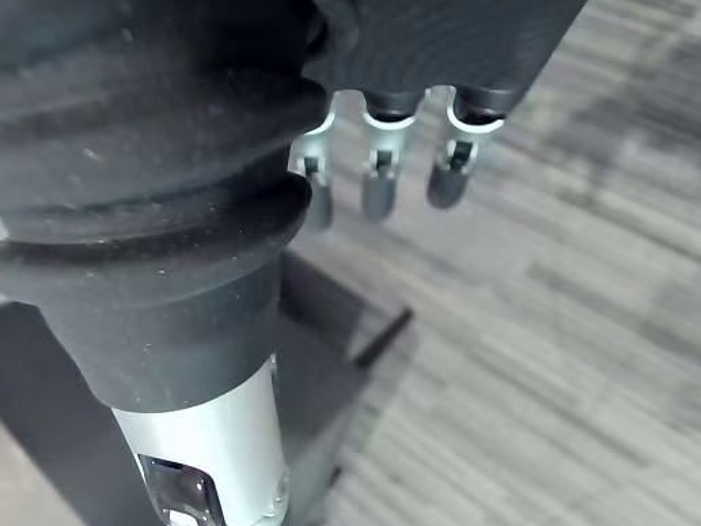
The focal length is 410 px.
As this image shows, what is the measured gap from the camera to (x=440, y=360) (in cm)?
89.9

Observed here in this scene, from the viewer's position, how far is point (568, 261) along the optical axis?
651mm

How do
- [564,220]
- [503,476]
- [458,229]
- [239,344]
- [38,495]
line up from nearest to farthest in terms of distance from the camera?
[239,344] → [38,495] → [564,220] → [458,229] → [503,476]

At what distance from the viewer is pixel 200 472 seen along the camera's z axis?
0.07 m

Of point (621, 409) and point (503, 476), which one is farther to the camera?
point (503, 476)

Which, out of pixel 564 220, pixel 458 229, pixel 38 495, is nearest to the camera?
pixel 38 495

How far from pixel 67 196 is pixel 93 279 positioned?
0.033ft

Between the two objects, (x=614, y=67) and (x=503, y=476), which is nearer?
(x=614, y=67)

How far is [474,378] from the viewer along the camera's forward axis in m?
0.86

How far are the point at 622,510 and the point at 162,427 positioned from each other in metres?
1.00

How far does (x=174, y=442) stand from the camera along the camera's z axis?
6.7 cm

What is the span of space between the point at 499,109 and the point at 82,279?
10.8 cm

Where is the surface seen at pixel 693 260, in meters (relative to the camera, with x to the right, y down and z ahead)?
(0.455, -0.003, 0.550)

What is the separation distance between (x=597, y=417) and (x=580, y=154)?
467 millimetres

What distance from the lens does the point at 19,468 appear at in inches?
17.82

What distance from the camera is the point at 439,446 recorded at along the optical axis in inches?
39.84

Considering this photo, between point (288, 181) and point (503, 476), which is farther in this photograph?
point (503, 476)

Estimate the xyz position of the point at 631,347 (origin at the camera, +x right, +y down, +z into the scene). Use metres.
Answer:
(0.439, 0.132, 0.646)

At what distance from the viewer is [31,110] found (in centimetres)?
4.0

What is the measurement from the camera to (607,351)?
0.67 metres

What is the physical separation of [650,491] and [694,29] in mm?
730

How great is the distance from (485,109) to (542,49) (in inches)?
1.03

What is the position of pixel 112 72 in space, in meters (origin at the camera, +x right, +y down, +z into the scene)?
(-0.023, -0.018, 0.040)
